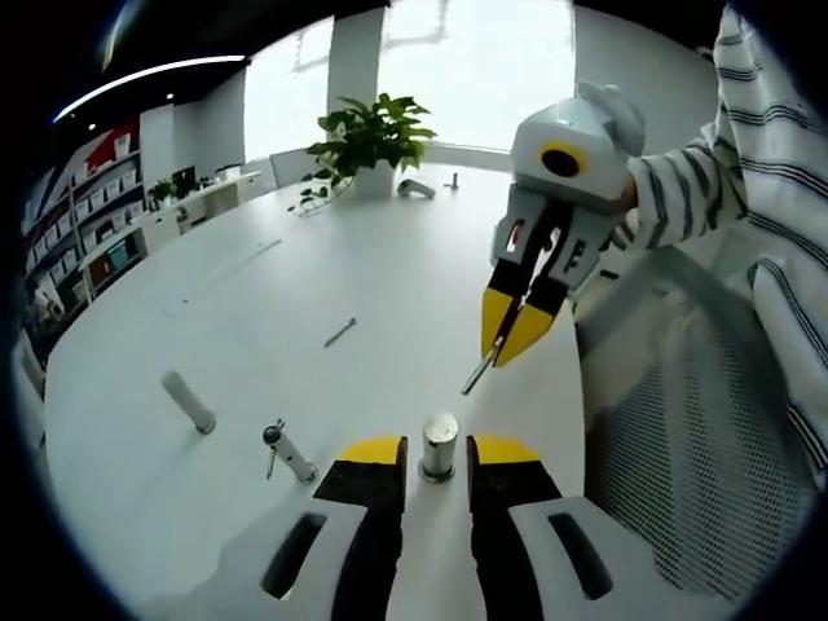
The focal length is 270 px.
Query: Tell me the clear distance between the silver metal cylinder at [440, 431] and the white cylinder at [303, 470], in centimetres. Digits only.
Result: 7.5
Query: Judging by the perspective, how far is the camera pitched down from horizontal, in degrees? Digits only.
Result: 36
